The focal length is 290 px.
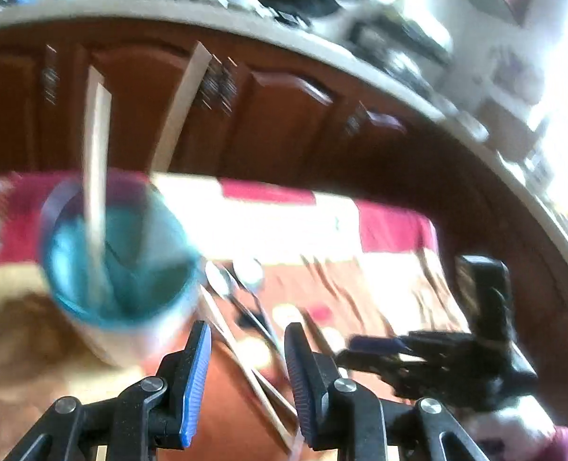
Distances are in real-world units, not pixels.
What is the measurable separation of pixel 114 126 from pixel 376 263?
67.5 cm

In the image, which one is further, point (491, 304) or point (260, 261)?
point (260, 261)

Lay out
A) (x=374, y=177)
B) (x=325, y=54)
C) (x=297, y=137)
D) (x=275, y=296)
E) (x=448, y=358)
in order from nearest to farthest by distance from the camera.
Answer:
1. (x=448, y=358)
2. (x=275, y=296)
3. (x=325, y=54)
4. (x=297, y=137)
5. (x=374, y=177)

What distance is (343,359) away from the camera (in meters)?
0.232

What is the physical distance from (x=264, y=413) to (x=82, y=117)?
733 mm

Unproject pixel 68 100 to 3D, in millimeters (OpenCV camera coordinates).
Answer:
(-496, -334, 507)

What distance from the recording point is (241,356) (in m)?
0.277

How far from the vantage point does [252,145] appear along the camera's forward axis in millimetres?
811

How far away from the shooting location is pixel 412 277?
0.528 meters

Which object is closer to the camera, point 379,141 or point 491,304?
point 491,304

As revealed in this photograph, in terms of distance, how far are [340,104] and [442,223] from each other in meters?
0.536

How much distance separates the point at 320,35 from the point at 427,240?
1.062 metres

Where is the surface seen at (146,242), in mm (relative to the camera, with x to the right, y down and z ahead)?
(-112, 8, 220)

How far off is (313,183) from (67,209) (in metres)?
0.874

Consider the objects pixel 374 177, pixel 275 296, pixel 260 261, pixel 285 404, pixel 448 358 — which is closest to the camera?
pixel 448 358

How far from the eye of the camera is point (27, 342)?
0.186 meters

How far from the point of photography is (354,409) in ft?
0.218

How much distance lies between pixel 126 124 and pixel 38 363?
61.8 cm

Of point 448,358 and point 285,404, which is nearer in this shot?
point 448,358

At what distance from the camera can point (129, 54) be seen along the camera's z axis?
0.504 meters

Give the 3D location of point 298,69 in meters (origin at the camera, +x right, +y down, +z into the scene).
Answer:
(0.050, -0.423, 0.683)

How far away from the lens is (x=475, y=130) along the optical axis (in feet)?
3.315

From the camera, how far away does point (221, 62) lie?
0.606m
